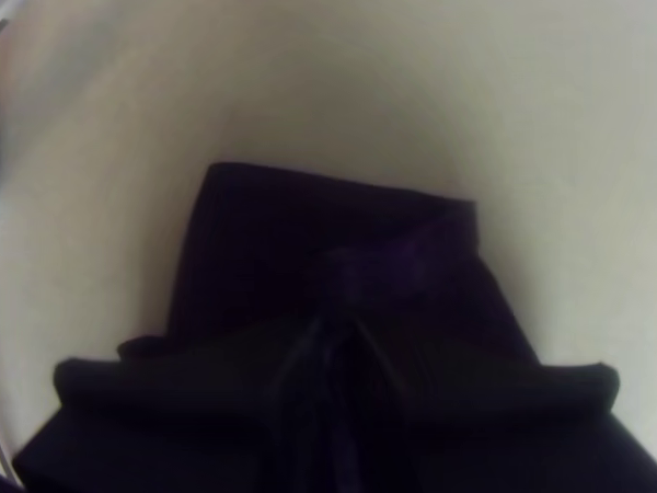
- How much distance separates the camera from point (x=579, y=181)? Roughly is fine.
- 18 centimeters
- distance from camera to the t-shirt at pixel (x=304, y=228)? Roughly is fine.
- 18 centimeters
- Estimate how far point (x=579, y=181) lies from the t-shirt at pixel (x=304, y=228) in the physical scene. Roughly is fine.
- 16 centimeters
